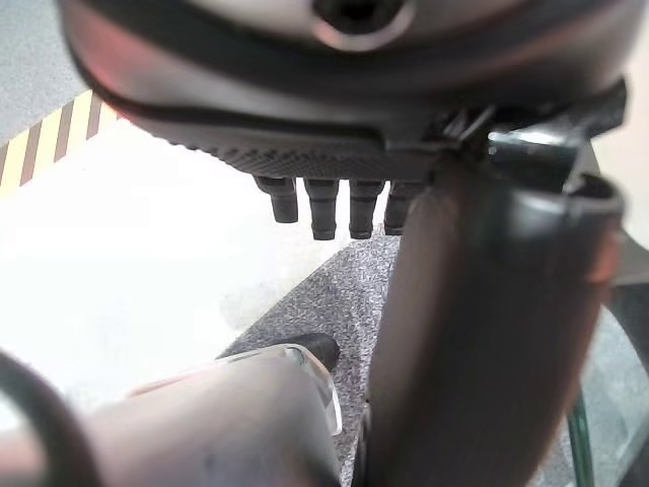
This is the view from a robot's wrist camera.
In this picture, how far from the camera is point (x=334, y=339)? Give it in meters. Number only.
0.524

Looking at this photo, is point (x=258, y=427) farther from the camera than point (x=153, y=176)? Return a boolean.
False

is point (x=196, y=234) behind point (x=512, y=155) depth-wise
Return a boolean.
True

